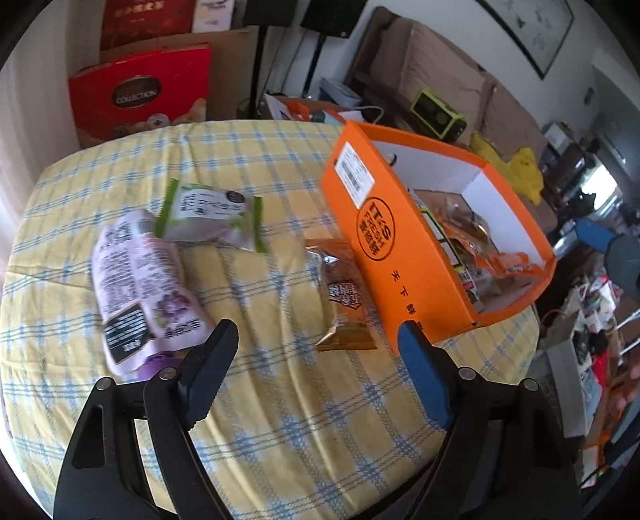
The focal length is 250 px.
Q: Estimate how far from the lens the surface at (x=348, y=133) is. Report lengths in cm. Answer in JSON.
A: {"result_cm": 17.8}
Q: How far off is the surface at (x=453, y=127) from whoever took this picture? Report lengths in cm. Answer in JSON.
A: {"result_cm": 48.0}
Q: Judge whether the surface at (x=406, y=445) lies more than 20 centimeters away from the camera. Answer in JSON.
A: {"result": false}
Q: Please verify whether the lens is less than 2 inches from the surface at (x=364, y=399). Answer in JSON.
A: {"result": false}
